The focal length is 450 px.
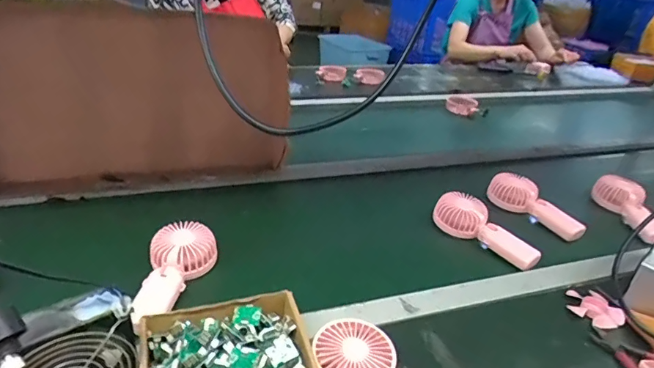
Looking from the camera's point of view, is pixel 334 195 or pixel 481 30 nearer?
pixel 334 195

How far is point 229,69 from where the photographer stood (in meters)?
0.842

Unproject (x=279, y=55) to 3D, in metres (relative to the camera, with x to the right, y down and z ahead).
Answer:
(-0.083, -0.227, 0.791)

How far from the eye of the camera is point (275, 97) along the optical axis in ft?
2.749

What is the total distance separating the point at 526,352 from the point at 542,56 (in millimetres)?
1256

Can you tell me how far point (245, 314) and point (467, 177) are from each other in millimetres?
637

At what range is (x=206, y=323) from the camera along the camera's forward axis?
48.3cm

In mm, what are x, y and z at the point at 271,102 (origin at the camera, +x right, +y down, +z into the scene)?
(-105, -154, 847)

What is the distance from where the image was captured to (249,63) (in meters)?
0.819

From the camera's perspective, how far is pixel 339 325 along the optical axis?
1.646 feet

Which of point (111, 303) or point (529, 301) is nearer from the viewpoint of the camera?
point (111, 303)

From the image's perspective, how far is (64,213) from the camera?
2.399 feet

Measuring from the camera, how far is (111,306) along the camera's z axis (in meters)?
0.393

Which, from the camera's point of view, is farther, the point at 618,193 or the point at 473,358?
the point at 618,193

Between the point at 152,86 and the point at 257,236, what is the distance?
33.7cm

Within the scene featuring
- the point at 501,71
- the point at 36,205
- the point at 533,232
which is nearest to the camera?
the point at 36,205

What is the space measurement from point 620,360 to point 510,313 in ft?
0.417

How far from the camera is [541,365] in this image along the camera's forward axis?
1.753ft

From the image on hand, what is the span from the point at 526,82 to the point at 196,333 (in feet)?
4.308

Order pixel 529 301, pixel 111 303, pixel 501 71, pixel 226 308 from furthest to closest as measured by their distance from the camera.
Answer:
pixel 501 71 > pixel 529 301 > pixel 226 308 > pixel 111 303

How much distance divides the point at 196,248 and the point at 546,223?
584 mm

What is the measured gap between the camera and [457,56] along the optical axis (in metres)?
1.708

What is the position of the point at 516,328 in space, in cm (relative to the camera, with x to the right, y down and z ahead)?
(23.9, 18.3, 56.7)
